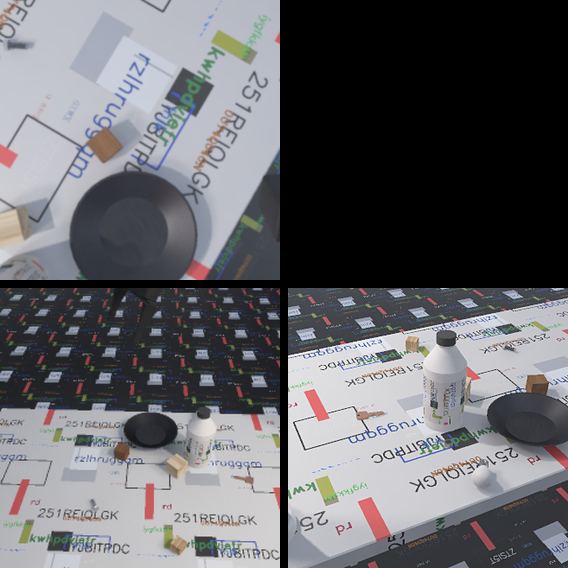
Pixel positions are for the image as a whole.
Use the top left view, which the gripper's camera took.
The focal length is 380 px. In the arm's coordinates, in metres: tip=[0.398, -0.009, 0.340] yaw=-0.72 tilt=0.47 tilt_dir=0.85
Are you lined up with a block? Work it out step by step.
Block: at (104, 144)
Where the gripper would land: (134, 169)
Gap right in the image ≈ -0.034 m
Gap up in the image ≈ 0.029 m
Image right, in the arm's axes = (cos(yaw), sin(yaw)) = (cos(-0.72), sin(-0.72)) = (0.752, -0.659)
Image up, in the arm's axes = (-sin(yaw), cos(yaw)) = (0.659, 0.752)
Move = gap right · image right + gap up · image up = -0.034 · (0.752, -0.659) + 0.029 · (0.659, 0.752) = (-0.006, 0.044) m
New position = tip + move = (0.398, -0.009) + (-0.006, 0.044) = (0.392, 0.035) m
Length of the move = √((-0.006)² + 0.044²) = 0.044 m
Lined up (within 0.02 m)? 0.044 ≥ 0.02, so no
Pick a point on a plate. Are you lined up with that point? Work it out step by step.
Plate: at (133, 235)
Where the gripper would land: (134, 169)
Gap right in the image ≈ -0.002 m
Gap up in the image ≈ -0.079 m
Image right, in the arm's axes = (cos(yaw), sin(yaw)) = (cos(-0.72), sin(-0.72)) = (0.752, -0.659)
Image up, in the arm's axes = (-sin(yaw), cos(yaw)) = (0.659, 0.752)
Move = gap right · image right + gap up · image up = -0.002 · (0.752, -0.659) + (-0.079) · (0.659, 0.752) = (-0.054, -0.058) m
New position = tip + move = (0.398, -0.009) + (-0.054, -0.058) = (0.344, -0.067) m
Length of the move = √((-0.054)² + (-0.058)²) = 0.079 m
Lined up (within 0.02 m)? 0.079 ≥ 0.02, so no
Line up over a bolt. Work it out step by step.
Bolt: at (14, 45)
Where the gripper would land: (134, 169)
Gap right in the image ≈ -0.145 m
Gap up in the image ≈ 0.153 m
Image right, in the arm's axes = (cos(yaw), sin(yaw)) = (cos(-0.72), sin(-0.72)) = (0.752, -0.659)
Image up, in the arm's axes = (-sin(yaw), cos(yaw)) = (0.659, 0.752)
Move = gap right · image right + gap up · image up = -0.145 · (0.752, -0.659) + 0.153 · (0.659, 0.752) = (-0.008, 0.211) m
New position = tip + move = (0.398, -0.009) + (-0.008, 0.211) = (0.390, 0.202) m
Length of the move = √((-0.008)² + 0.211²) = 0.211 m
Already lined up (within 0.02 m)? 0.211 ≥ 0.02, so no
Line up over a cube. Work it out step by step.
Cube: at (9, 227)
Where the gripper would land: (134, 169)
Gap right in the image ≈ -0.142 m
Gap up in the image ≈ -0.062 m
Image right, in the arm's axes = (cos(yaw), sin(yaw)) = (cos(-0.72), sin(-0.72)) = (0.752, -0.659)
Image up, in the arm's axes = (-sin(yaw), cos(yaw)) = (0.659, 0.752)
Move = gap right · image right + gap up · image up = -0.142 · (0.752, -0.659) + (-0.062) · (0.659, 0.752) = (-0.148, 0.047) m
New position = tip + move = (0.398, -0.009) + (-0.148, 0.047) = (0.250, 0.038) m
Length of the move = √((-0.148)² + 0.047²) = 0.155 m
Already lined up (within 0.02 m)? 0.155 ≥ 0.02, so no
